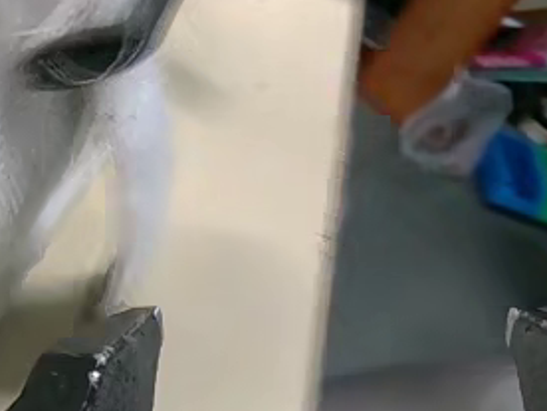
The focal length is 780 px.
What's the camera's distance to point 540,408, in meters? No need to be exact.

0.10 meters

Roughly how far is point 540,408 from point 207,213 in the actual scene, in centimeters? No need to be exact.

10 centimeters

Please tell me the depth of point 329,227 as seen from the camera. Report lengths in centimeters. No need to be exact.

20 centimeters

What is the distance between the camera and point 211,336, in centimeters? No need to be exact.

16 centimeters

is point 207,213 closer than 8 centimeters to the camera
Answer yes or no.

no

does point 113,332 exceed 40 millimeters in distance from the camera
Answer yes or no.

yes

